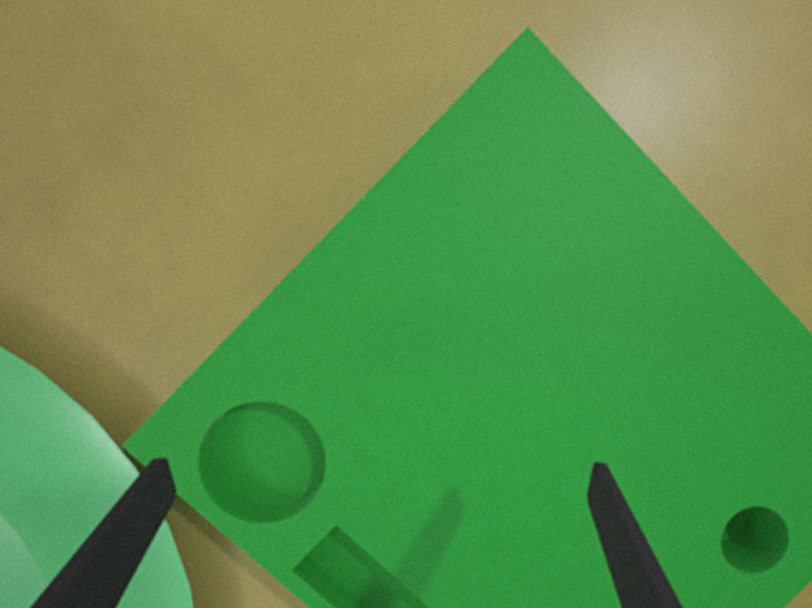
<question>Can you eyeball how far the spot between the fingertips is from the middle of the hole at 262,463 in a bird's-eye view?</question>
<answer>4cm</answer>
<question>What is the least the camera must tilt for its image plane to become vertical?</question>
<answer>87 degrees</answer>
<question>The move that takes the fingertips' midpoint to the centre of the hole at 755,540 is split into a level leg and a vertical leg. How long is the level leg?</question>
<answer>13cm</answer>
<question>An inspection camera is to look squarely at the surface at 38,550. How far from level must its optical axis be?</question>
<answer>73 degrees</answer>
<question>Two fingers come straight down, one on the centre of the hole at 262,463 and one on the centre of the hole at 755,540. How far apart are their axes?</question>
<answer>17cm</answer>
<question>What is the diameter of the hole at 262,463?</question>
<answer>4cm</answer>
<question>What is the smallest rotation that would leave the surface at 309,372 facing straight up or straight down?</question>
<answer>0 degrees</answer>
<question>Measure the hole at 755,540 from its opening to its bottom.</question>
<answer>2cm</answer>
